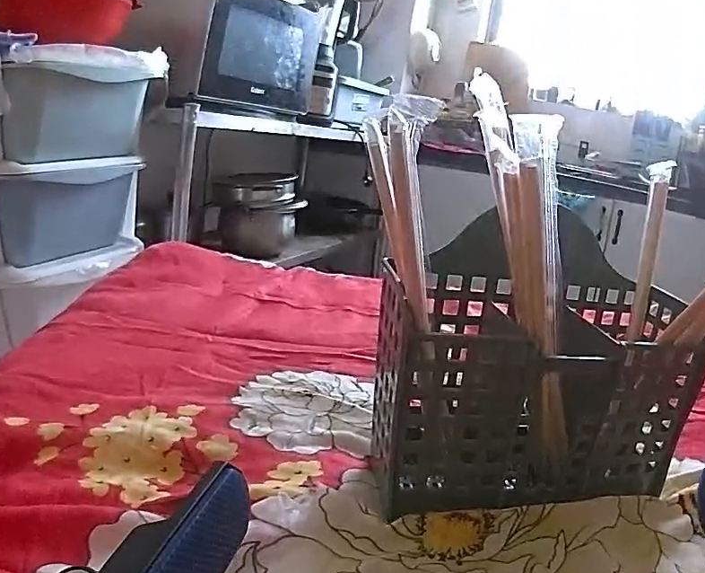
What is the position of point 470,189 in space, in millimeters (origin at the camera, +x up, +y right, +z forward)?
(358, 422, 1969)

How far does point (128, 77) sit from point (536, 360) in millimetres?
822

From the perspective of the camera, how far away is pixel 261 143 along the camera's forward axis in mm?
1879

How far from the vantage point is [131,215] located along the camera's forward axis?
996 millimetres

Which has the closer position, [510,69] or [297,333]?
[297,333]

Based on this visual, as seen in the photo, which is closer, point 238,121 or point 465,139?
point 238,121

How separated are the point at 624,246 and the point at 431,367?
1810 millimetres

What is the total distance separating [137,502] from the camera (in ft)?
0.839

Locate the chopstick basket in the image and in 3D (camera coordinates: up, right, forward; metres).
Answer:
(530, 420), at (-0.066, 0.086, 0.255)

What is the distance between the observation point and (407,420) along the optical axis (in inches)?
9.75

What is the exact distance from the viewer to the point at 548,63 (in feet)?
7.722

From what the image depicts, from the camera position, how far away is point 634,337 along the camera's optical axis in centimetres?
30.8

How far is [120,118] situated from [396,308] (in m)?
0.790

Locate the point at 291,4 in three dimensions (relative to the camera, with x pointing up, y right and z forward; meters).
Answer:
(0.649, -0.168, 1.169)

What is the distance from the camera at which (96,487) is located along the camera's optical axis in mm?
259

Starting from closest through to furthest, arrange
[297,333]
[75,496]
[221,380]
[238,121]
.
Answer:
[75,496]
[221,380]
[297,333]
[238,121]

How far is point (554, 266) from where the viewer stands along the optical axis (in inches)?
8.91

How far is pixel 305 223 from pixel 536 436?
1660 millimetres
